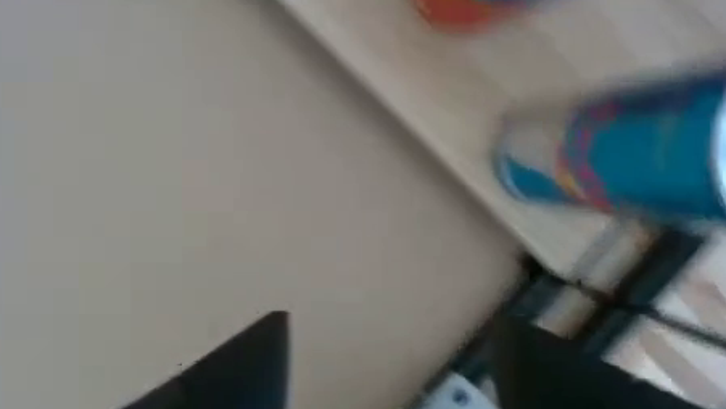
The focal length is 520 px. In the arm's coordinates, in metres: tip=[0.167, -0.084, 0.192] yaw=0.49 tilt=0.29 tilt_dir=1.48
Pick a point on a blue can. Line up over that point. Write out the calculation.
Blue can: at (675, 155)
Going straight down, the gripper lands at: (312, 241)
Error right in the picture ≈ 0.091 m
Error up in the picture ≈ 0.040 m
Picture right, in the arm's axes = (cos(yaw), sin(yaw)) = (cos(0.49), sin(0.49)) = (0.882, 0.471)
Picture up, in the arm's axes = (-sin(yaw), cos(yaw)) = (-0.471, 0.882)
Move = error right × picture right + error up × picture up = 0.091 × (0.882, 0.471) + 0.040 × (-0.471, 0.882) = (0.061, 0.078) m
Target = tip + move = (0.167, -0.084) + (0.061, 0.078) = (0.228, -0.006) m
Length of the move = √(0.061² + 0.078²) = 0.099 m
Already lined up (within 0.02 m)? 0.099 ≥ 0.02, so no
